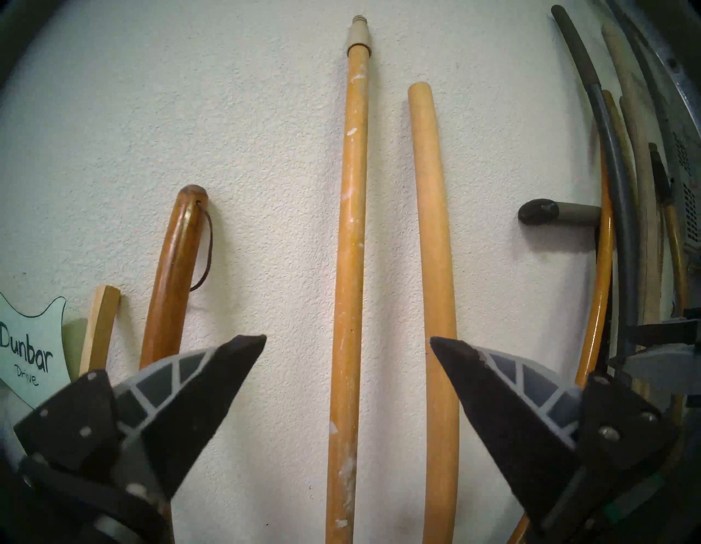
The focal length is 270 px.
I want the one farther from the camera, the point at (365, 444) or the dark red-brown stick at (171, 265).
The point at (365, 444), it's more distant.

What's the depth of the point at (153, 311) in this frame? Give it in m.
0.201 metres or so.

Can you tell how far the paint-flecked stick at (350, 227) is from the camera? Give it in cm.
Looks like 22.9 centimetres.

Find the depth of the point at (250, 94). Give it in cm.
Depth: 27.5 centimetres.

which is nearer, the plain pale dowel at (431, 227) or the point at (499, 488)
The plain pale dowel at (431, 227) is in front.

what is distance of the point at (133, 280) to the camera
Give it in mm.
I'd estimate 254 millimetres.

